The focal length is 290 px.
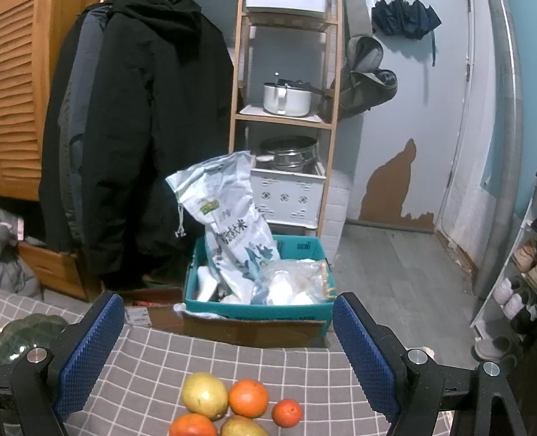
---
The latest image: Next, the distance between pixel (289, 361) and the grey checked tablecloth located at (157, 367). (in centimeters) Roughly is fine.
22 cm
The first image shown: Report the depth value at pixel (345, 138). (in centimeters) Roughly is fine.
109 cm
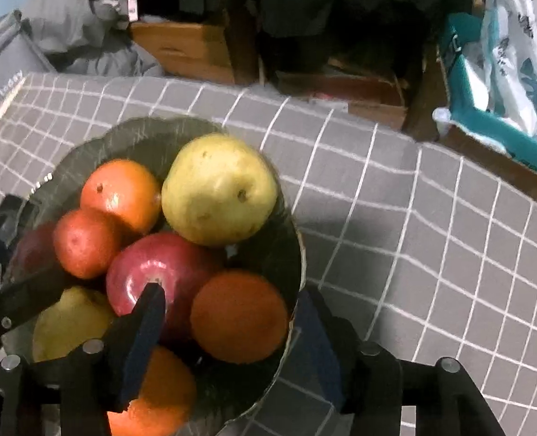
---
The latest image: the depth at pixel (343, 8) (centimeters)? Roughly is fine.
40 cm
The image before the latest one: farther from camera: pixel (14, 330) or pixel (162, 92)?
pixel (162, 92)
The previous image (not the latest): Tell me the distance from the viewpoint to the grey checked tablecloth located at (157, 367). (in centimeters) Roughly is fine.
42 cm
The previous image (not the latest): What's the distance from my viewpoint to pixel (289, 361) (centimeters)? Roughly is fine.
46 cm
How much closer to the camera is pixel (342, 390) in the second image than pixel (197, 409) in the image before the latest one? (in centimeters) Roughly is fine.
26 cm
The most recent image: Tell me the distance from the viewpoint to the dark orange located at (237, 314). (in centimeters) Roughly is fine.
12 cm
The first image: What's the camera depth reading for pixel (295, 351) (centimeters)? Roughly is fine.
47 cm
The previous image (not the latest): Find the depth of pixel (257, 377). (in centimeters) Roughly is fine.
44 cm
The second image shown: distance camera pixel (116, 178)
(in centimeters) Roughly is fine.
18 cm
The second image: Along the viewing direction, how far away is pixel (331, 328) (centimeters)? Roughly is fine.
9 cm
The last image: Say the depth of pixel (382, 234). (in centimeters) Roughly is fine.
18 cm
